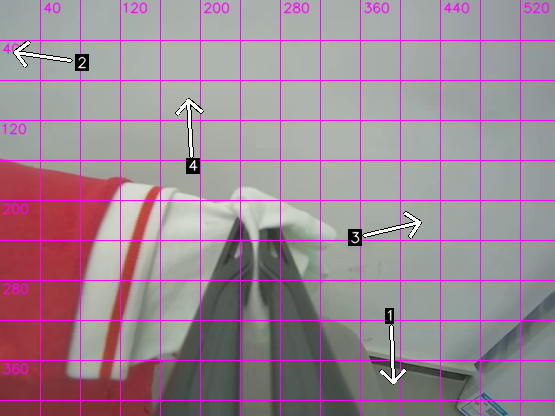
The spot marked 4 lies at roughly 542 mm from the camera.
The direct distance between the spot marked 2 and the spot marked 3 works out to 925 mm.
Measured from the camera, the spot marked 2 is 499 mm away.
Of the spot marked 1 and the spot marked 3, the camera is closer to the spot marked 3.
